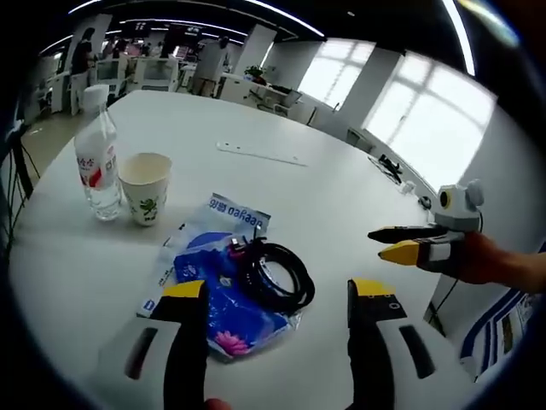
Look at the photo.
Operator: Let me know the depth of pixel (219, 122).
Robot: 57.0 centimetres.
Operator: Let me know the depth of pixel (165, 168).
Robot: 19.2 centimetres.
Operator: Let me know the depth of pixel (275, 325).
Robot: 15.6 centimetres.
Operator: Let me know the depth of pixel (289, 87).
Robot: 414.7 centimetres.
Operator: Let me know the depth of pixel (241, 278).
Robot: 18.8 centimetres.
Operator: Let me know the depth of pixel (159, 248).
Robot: 18.9 centimetres.
